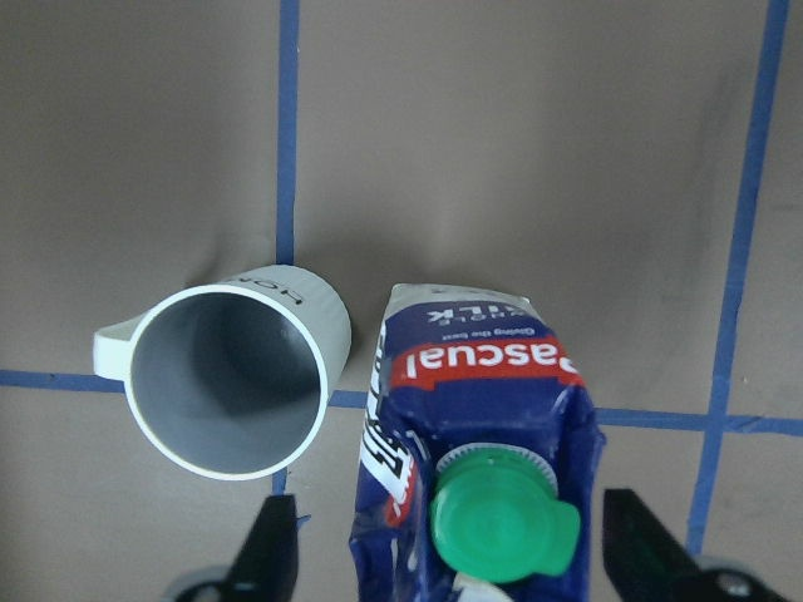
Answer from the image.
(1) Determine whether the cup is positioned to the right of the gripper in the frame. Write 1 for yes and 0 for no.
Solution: 0
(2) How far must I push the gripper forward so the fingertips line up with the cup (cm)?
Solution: 16.7 cm.
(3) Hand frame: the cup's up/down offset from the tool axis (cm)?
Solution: Up: 0.1 cm.
